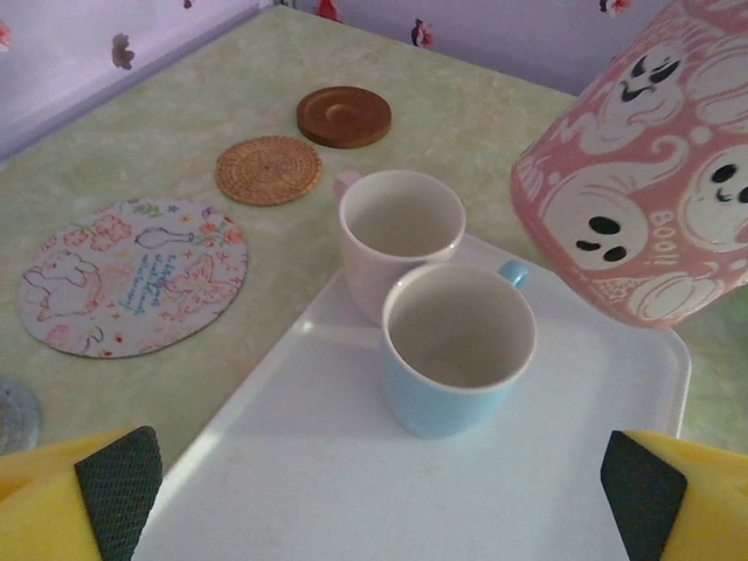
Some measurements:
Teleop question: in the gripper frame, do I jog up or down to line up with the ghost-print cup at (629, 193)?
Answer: up
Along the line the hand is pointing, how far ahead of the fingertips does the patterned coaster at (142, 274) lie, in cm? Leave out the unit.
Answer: 26.6
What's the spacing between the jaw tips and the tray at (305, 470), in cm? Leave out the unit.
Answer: 22.4
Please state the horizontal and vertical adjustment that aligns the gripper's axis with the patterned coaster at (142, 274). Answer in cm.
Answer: left: 20.2, then down: 11.1
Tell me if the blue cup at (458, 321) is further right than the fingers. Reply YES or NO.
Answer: YES.
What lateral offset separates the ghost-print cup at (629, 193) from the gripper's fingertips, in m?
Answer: right: 0.073
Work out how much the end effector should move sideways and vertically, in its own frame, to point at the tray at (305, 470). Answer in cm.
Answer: left: 4.8, then down: 17.8
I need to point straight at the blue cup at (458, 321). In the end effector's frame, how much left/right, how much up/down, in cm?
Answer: right: 5.1, then down: 9.8
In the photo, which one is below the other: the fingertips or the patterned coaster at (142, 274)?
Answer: The fingertips.
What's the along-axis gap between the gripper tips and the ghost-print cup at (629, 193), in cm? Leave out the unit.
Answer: 6.3
